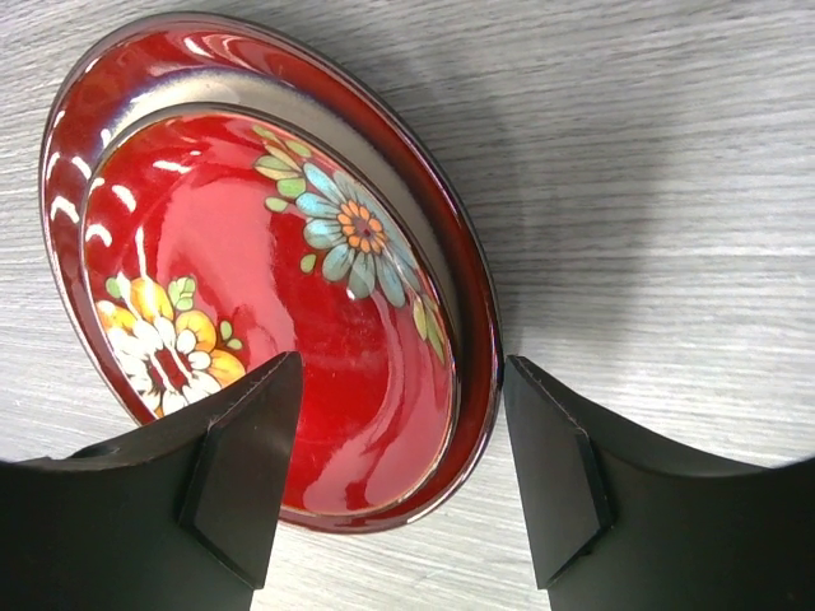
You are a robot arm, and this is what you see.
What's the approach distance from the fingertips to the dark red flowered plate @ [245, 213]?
About 1.9 inches, forward only.
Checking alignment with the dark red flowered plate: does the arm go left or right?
Hmm, left.
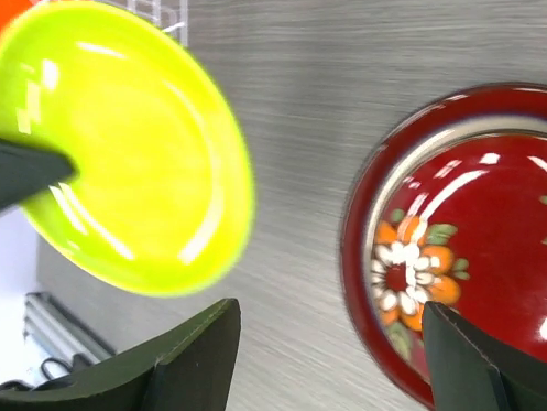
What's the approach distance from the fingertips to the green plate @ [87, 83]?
About 4.8 inches, forward only.
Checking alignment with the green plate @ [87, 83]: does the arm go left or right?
Hmm, left.
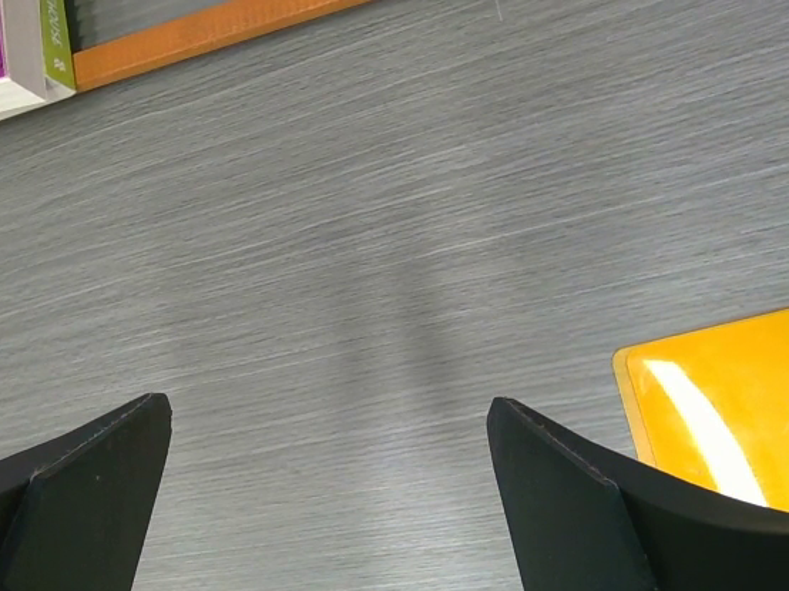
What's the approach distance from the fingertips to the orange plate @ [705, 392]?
About 2.7 inches, forward only.
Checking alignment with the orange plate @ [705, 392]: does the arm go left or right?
Hmm, right.
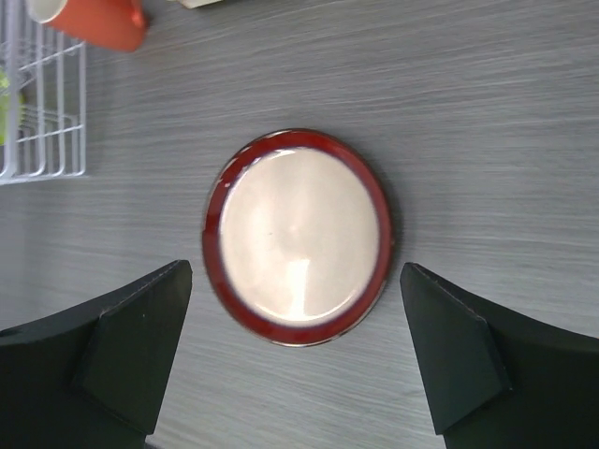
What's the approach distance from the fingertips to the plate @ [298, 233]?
About 5.3 inches, forward only.
